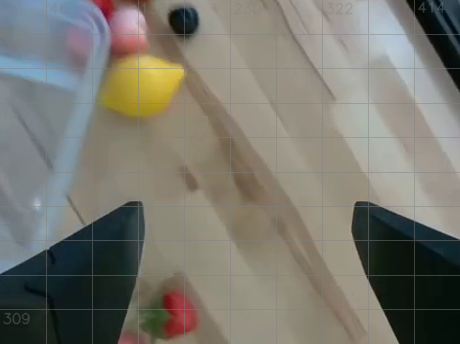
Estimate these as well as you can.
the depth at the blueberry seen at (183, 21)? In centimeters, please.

The photo places the blueberry seen at (183, 21) at a depth of 28.3cm.

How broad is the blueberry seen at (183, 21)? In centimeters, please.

The blueberry seen at (183, 21) is roughly 2.5cm across.

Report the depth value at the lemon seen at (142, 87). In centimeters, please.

From the viewpoint of this photo, the lemon seen at (142, 87) is 25.3cm away.

